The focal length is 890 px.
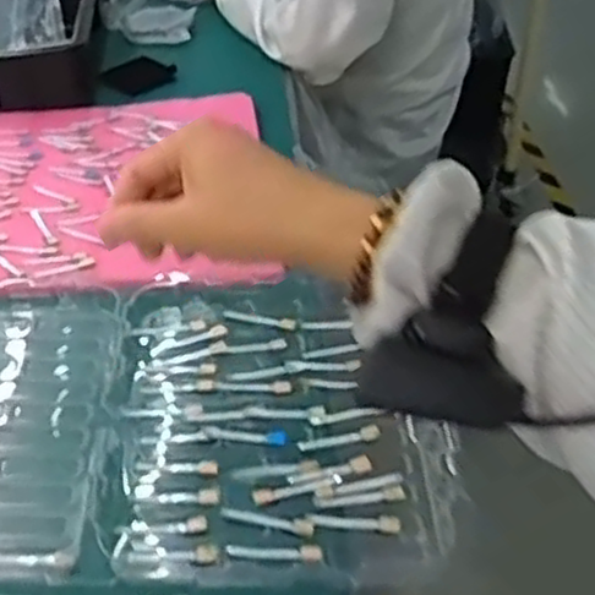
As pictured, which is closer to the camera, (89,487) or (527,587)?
(89,487)

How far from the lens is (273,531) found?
1.885 feet

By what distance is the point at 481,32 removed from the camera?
79.92 inches

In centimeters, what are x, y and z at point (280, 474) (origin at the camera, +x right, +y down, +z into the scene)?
(-1.2, 12.2, 61.0)

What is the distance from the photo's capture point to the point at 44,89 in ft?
3.343

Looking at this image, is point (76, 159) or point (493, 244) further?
point (76, 159)

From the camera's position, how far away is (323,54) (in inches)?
44.90

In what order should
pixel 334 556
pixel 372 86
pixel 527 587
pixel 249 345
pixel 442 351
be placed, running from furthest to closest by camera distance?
pixel 372 86, pixel 527 587, pixel 249 345, pixel 334 556, pixel 442 351

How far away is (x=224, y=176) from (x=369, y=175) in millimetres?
867

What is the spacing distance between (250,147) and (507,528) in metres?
0.534

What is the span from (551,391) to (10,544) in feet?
1.170

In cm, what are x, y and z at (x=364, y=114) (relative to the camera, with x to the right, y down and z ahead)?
(9.7, -27.8, 139.7)

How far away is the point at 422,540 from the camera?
0.578 meters

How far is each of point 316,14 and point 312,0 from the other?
0.75 inches

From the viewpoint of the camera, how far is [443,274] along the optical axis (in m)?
0.413

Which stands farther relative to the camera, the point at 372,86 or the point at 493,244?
the point at 372,86

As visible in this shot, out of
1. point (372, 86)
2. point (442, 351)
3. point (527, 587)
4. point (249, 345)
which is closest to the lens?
point (442, 351)

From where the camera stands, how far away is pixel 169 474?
1.983ft

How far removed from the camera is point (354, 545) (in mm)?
571

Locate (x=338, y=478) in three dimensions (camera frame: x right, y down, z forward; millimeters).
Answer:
(26, 122, 604)

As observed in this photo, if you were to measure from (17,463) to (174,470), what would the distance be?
4.44 inches

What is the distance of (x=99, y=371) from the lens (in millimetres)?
679

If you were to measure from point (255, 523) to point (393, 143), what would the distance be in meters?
0.943
